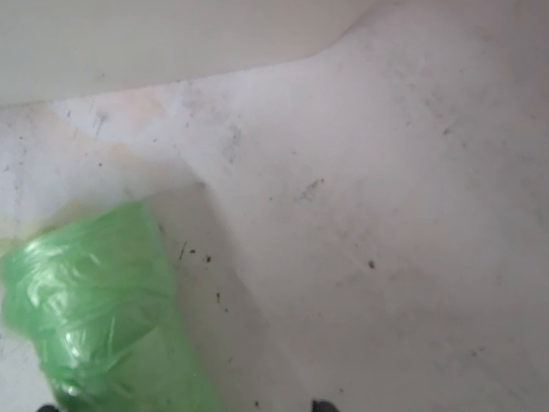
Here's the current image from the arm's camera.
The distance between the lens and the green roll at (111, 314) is 8.5 cm.
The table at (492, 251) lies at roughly 13.5 cm from the camera.
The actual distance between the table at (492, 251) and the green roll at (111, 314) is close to 10.9 cm.
